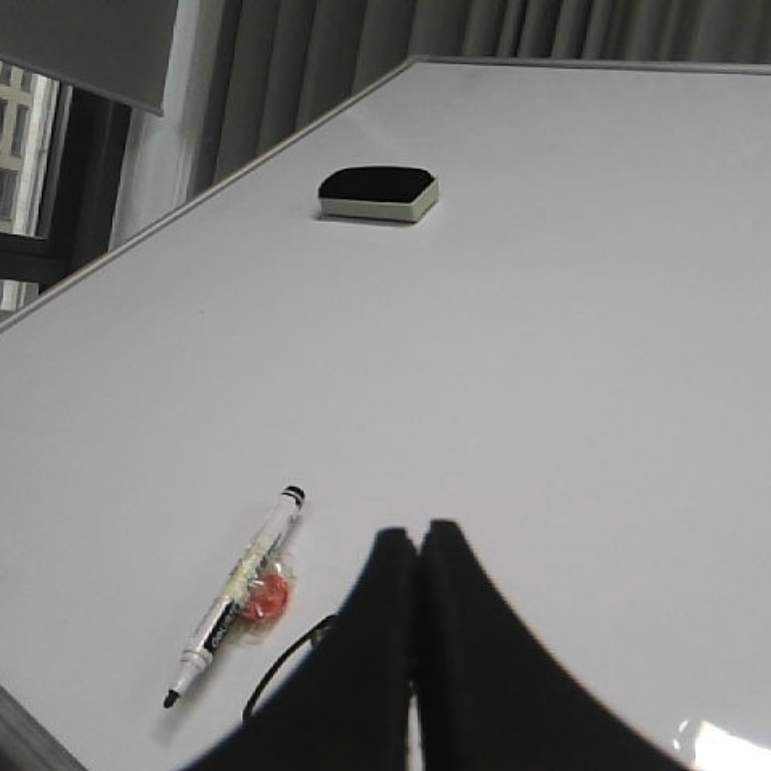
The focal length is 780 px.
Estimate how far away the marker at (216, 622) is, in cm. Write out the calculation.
Physical span ≈ 13.4 cm
Endpoints: (165, 707), (299, 489)
Span in the image = √((299 - 165)² + (707 - 489)²) = 256 px
Distance = focal length × physical span / span in the image = 780 × 13.4 / 256 = 40.8 cm
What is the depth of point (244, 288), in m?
0.669
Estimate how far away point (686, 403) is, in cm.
46.6
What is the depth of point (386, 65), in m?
1.105
